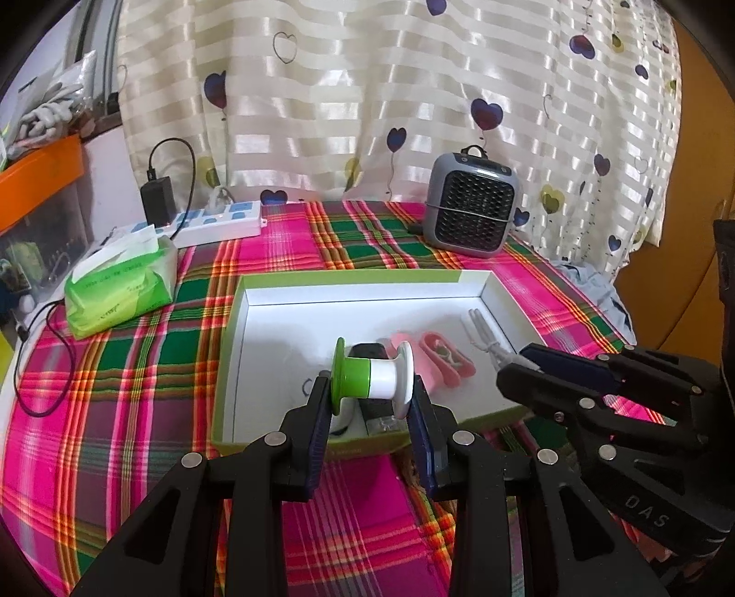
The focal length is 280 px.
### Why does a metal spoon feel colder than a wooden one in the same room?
Metal conducts heat away from your hand faster than wood does, so it feels colder even at the same temperature.

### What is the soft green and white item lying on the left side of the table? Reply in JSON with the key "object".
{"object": "soft packet that looks like a pack of wipes or tissues"}

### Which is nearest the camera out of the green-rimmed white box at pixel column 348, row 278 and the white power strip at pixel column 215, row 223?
Between the green-rimmed white box at pixel column 348, row 278 and the white power strip at pixel column 215, row 223, the one more in the foreground is the green-rimmed white box.

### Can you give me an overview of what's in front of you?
I'm looking at a table covered with a bright plaid cloth, with a shallow open box holding several small items in the middle. My gripper jaws are around a small spool-shaped object, and a second black arm reaches in from the right. Behind the table are a small grey appliance, a power strip and a pale curtain with heart-shaped balloons on it.

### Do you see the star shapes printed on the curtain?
The shapes printed on the curtain are hearts, not stars.

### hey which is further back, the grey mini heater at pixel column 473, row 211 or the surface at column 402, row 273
For the grey mini heater at pixel column 473, row 211 versus the surface at column 402, row 273, the deeper object is the grey mini heater at pixel column 473, row 211.

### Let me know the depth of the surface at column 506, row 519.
In this image, the depth of the surface at column 506, row 519 is roughly 4.5 centimetres.

